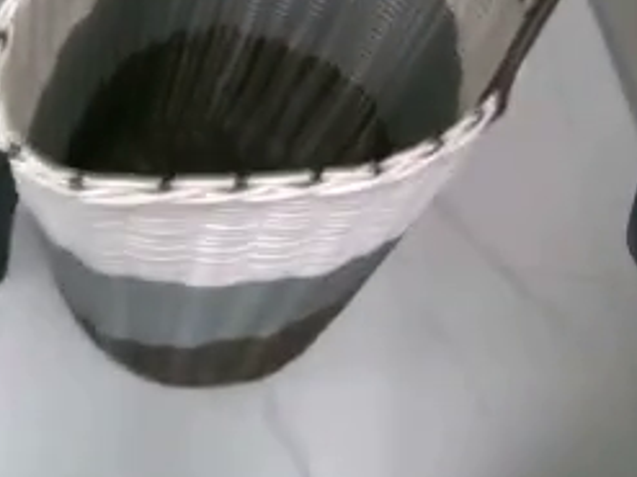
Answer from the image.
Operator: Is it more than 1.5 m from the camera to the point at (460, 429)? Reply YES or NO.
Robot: NO
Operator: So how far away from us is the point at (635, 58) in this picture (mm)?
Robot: 1311 mm
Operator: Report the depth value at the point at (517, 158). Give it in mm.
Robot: 1143 mm
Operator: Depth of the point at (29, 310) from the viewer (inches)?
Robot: 32.4 in
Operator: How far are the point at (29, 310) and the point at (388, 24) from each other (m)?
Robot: 0.468 m
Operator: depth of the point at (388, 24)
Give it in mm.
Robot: 866 mm
